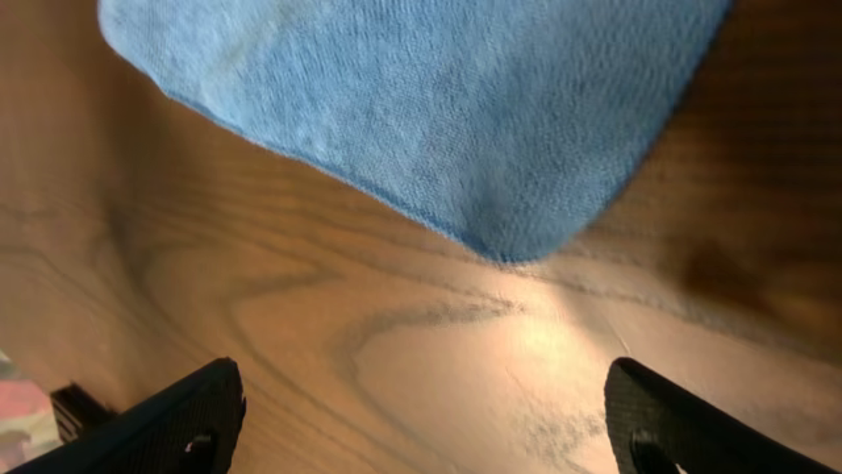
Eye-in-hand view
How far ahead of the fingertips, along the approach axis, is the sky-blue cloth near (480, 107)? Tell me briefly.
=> 6.4 centimeters in the pointing direction.
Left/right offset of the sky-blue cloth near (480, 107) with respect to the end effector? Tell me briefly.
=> From here, 1.9 centimeters to the right.
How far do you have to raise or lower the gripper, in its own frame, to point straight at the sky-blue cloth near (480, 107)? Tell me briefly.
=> About 5.2 centimeters up.
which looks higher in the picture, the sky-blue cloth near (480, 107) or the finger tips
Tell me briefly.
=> In the picture, the sky-blue cloth near (480, 107) appears higher than the finger tips.
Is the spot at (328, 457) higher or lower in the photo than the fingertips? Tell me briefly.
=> In the photo, the spot at (328, 457) appears lower than the fingertips.
